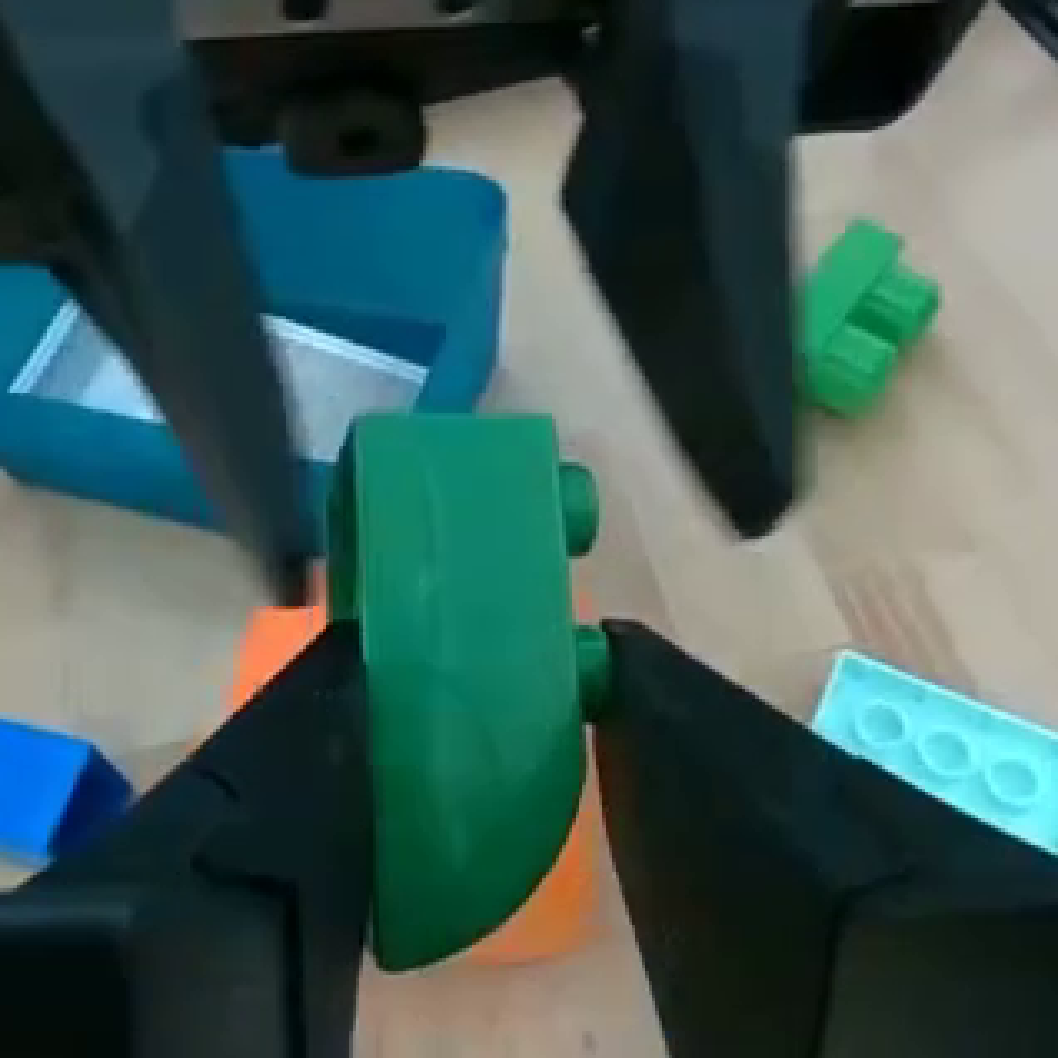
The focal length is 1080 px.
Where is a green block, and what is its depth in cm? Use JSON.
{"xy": [460, 677], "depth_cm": 9.5}
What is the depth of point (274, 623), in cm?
25.3
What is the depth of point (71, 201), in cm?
12.0
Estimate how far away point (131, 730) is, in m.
0.33
